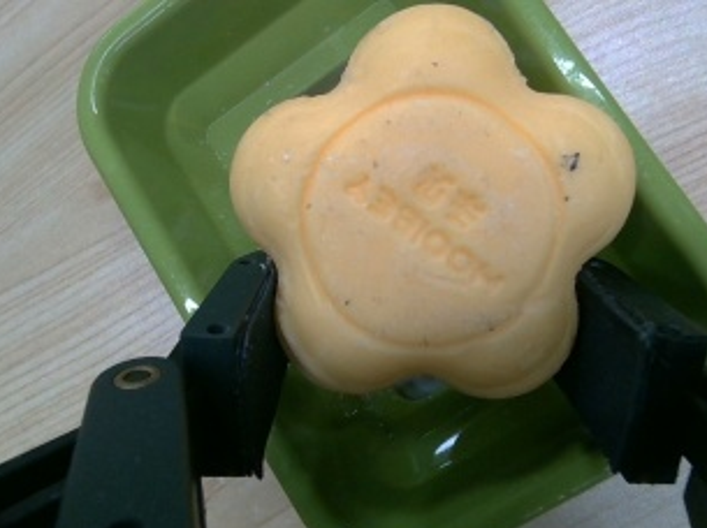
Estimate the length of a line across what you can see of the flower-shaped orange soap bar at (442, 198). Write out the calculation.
True size ≈ 5.0 cm
Edge pixels: (307, 371), (529, 89)
Size in pixels = √((529 - 307)² + (371 - 89)²) = 359 px
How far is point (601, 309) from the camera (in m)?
0.076
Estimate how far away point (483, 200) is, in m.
0.063
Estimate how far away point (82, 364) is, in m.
0.149
